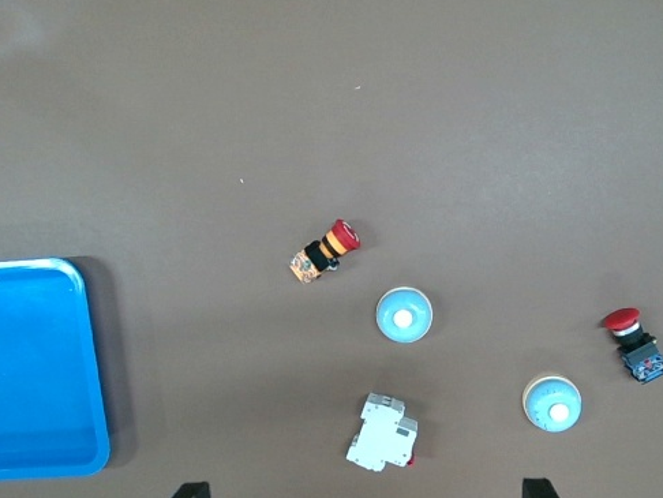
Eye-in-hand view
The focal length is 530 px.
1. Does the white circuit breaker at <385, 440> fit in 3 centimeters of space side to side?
No
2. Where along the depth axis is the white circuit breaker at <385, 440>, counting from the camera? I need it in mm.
589 millimeters
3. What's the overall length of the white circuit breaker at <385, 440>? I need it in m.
0.081 meters
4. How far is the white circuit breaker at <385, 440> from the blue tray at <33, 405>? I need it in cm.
44.8 centimeters
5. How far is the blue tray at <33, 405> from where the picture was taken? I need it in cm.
65.4 centimeters
